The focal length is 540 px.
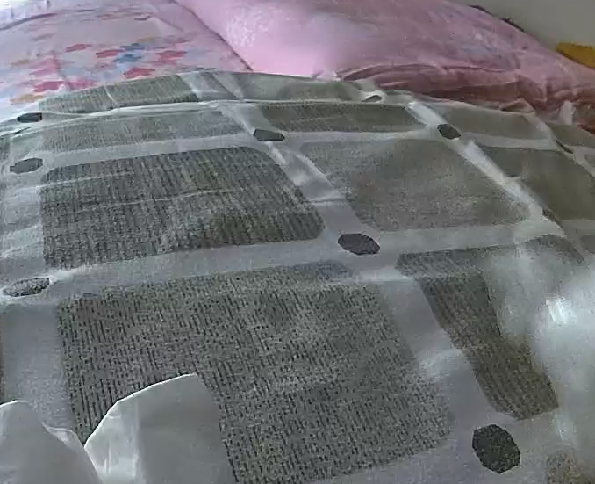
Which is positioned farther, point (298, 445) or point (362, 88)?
point (362, 88)

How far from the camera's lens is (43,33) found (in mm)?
1110

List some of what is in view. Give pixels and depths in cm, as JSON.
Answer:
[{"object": "grey checked bedspread", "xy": [200, 215], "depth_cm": 21.9}, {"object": "pink duvet", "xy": [331, 12], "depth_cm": 80.5}]

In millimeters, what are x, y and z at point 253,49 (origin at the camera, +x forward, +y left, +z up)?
(803, 52, 298)

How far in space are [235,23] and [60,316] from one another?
81.6cm

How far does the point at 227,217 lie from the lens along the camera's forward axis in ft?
0.73

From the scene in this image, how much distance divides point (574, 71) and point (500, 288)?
0.84m

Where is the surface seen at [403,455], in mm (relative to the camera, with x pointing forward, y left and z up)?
(141, -31, -56)

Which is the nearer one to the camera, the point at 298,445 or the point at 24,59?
the point at 298,445

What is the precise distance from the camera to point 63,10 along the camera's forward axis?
1.40 m

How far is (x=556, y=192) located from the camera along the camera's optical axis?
31.1cm

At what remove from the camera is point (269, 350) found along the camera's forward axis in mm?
164

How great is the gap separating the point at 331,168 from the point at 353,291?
0.318 ft

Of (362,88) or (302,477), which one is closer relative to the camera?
(302,477)

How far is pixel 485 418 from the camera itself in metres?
0.16

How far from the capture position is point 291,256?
20.6 centimetres

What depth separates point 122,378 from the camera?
0.14 metres

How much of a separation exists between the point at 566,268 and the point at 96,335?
203 mm
